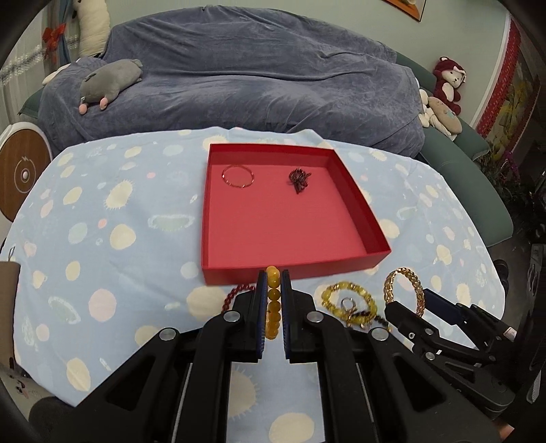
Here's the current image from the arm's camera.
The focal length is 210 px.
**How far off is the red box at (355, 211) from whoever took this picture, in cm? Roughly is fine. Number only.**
33

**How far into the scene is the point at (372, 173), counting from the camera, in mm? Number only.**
460

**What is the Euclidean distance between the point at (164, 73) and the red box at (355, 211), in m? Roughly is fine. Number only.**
1.30

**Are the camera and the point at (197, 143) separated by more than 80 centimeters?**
No.

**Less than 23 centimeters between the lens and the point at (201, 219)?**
No.

